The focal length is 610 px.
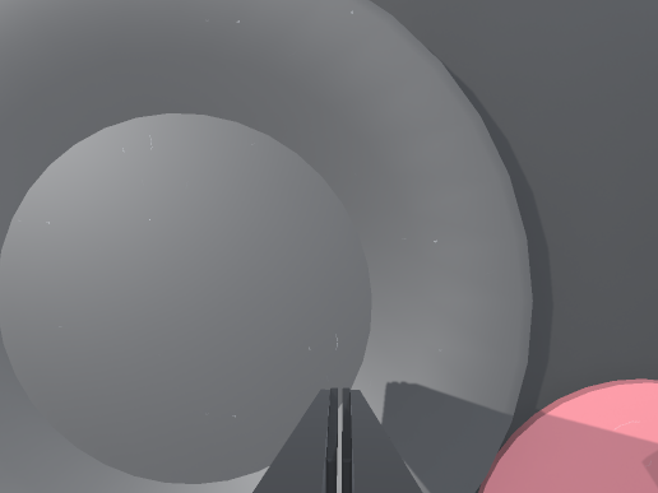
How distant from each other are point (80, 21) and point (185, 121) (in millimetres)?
37

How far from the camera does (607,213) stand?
18.6 cm

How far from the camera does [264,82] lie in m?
0.175

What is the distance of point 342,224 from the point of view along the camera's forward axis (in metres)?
0.183

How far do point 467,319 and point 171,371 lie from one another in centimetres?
9.1

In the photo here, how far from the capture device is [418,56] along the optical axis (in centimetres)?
16.3

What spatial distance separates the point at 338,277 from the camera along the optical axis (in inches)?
7.25

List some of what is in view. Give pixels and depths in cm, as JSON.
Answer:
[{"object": "coaster", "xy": [614, 487], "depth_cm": 18.8}, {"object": "plate", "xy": [194, 259], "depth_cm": 18.4}]

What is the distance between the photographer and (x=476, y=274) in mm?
172

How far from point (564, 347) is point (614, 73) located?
0.273ft

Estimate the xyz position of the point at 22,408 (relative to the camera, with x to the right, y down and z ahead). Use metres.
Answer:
(-0.095, 0.050, 0.188)

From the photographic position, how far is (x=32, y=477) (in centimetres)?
18.5

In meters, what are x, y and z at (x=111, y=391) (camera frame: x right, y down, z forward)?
(-0.067, 0.045, 0.188)

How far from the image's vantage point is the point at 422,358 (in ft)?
0.588

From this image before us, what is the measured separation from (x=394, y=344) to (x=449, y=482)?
42mm
